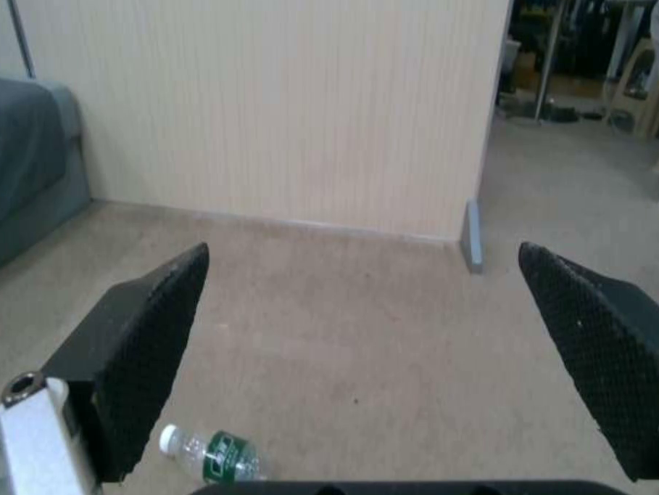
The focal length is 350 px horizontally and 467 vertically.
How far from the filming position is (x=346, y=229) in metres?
1.151

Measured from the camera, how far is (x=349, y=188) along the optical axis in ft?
3.631

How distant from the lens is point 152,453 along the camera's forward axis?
1.837 feet

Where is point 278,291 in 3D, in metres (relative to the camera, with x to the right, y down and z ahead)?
(-0.128, 0.083, 0.893)

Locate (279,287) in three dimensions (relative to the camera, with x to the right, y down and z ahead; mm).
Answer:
(-128, 76, 908)

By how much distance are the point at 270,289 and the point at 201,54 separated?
1.787 feet

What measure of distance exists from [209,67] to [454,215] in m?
0.805

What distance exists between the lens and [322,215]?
115.5cm

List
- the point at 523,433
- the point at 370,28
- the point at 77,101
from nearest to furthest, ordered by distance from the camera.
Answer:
the point at 523,433 < the point at 370,28 < the point at 77,101

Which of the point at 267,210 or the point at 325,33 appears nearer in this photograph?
the point at 325,33

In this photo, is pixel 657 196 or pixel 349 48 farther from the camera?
pixel 657 196

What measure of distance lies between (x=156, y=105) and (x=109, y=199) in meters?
0.344

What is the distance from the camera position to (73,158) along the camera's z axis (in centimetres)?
111.7

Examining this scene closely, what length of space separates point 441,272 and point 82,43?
115.0 cm

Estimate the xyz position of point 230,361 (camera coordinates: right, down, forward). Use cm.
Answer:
(-20.0, 17.3, 71.3)

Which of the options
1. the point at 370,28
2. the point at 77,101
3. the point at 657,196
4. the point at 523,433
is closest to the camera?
the point at 523,433

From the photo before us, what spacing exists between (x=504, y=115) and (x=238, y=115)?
224.6cm

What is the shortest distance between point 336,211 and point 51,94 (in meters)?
0.867

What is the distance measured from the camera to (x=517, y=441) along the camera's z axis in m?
0.597

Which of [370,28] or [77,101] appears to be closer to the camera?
[370,28]

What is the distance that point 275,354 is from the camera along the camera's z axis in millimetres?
735

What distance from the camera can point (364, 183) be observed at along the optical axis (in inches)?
43.08

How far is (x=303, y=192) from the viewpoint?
44.53 inches
